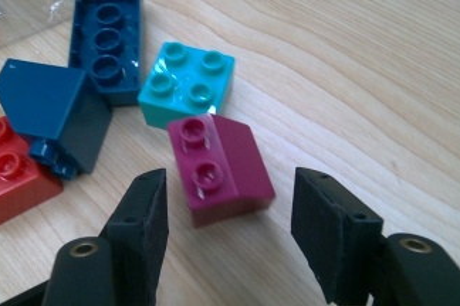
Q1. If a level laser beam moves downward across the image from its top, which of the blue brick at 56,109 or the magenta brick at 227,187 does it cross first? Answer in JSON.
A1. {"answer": "the blue brick"}

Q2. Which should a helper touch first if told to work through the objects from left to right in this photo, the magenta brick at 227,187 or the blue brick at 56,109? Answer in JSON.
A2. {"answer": "the blue brick"}

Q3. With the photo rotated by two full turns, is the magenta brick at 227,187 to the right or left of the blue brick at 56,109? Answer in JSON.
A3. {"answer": "right"}

